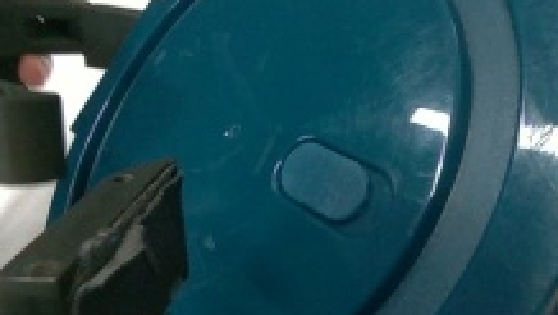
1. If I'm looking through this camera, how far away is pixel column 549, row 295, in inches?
2.8 in
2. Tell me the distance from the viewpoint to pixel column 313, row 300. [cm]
9.6 cm
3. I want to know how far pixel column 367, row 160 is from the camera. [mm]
99 mm
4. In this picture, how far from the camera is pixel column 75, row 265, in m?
0.069 m
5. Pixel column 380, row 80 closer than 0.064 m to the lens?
no
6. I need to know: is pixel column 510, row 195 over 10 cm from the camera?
no
